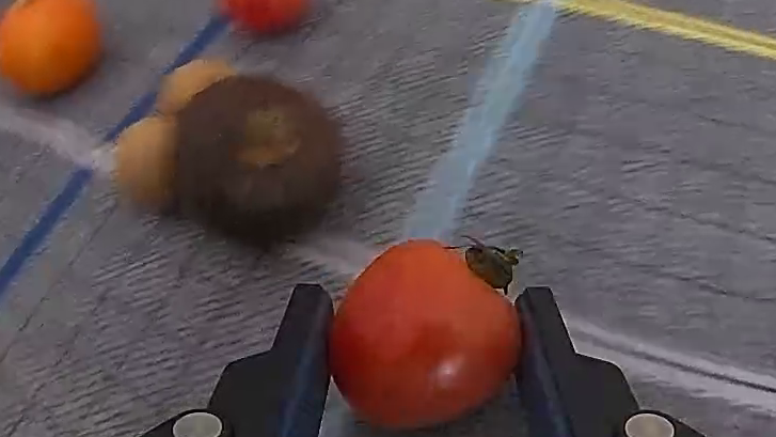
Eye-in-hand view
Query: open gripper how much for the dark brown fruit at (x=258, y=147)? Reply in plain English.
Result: Width-wise, the dark brown fruit at (x=258, y=147) comes in at 3.8 centimetres.
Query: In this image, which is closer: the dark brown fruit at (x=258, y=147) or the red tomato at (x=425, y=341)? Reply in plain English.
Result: Of the dark brown fruit at (x=258, y=147) and the red tomato at (x=425, y=341), nearest the camera position is the red tomato.
